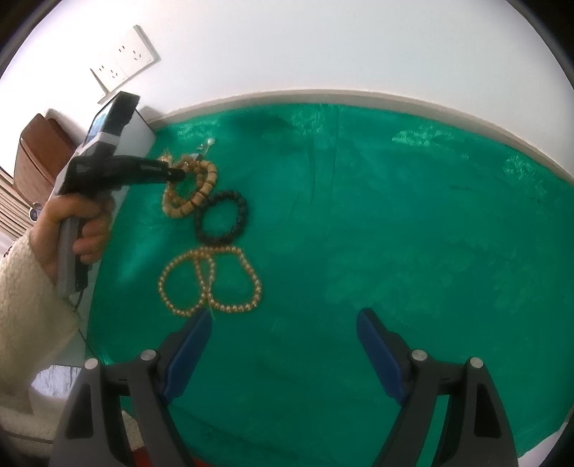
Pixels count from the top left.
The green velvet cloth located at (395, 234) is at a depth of 8.0 inches.
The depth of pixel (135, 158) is 6.4 inches.
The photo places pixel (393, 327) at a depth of 6.8 inches.
